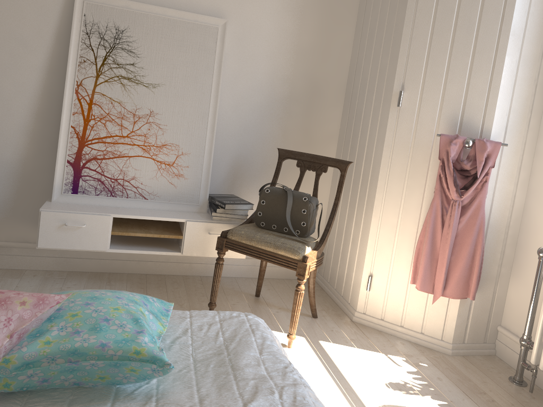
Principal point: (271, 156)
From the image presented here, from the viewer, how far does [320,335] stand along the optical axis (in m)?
2.41

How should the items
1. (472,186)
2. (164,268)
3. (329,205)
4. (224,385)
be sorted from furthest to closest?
(329,205) → (164,268) → (472,186) → (224,385)

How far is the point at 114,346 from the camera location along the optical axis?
0.90 metres

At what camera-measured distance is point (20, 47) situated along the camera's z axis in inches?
101

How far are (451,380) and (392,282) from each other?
55 cm

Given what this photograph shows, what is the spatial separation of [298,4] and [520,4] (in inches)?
49.7

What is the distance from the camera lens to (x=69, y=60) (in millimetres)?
2561

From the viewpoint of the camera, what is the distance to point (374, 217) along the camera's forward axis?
8.49 feet

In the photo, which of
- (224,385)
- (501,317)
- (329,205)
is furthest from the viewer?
(329,205)

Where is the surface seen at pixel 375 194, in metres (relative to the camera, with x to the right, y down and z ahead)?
(0.58, 0.21, 2.58)

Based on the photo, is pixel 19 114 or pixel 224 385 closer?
pixel 224 385

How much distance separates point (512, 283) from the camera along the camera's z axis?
2429 millimetres

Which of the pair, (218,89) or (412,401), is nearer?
(412,401)

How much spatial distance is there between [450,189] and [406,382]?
3.02ft

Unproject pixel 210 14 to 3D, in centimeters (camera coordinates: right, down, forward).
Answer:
(-37, -85, 280)

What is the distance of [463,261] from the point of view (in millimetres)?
2332

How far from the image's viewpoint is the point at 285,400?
931 millimetres

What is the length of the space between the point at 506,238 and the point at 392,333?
78cm

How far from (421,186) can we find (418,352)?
2.76 ft

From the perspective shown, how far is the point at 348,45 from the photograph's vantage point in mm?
3070

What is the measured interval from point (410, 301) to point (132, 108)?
1871mm

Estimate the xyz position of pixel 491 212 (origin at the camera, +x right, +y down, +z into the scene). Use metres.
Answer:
(1.11, 0.28, 2.36)

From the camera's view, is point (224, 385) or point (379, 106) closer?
point (224, 385)
